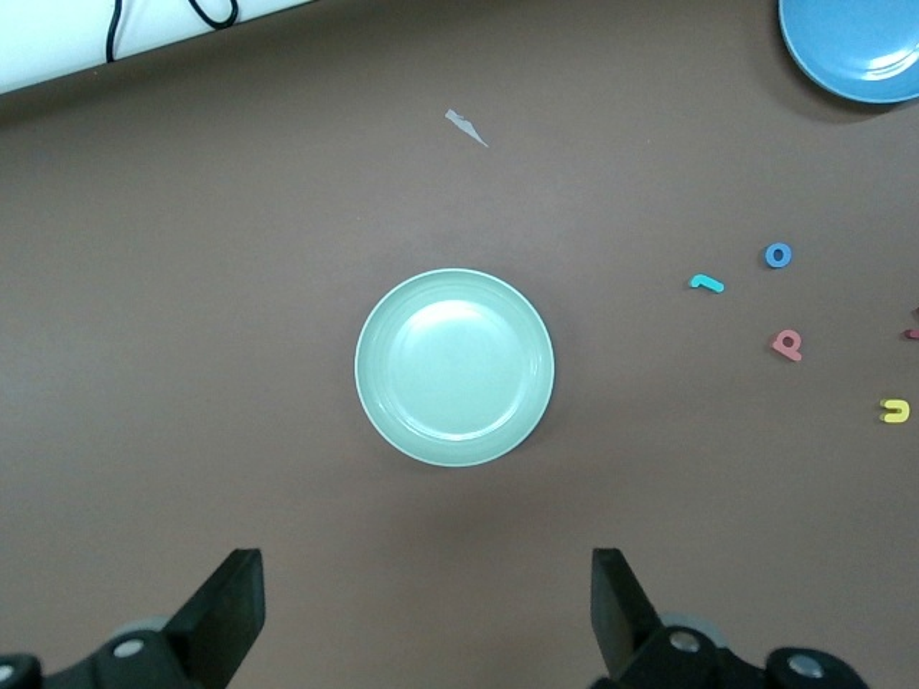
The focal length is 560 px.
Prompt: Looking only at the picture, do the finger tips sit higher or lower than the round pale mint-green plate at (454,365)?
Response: Lower.

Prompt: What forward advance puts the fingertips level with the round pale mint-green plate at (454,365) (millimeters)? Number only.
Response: 406

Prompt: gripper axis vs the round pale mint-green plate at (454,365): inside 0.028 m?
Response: Yes.

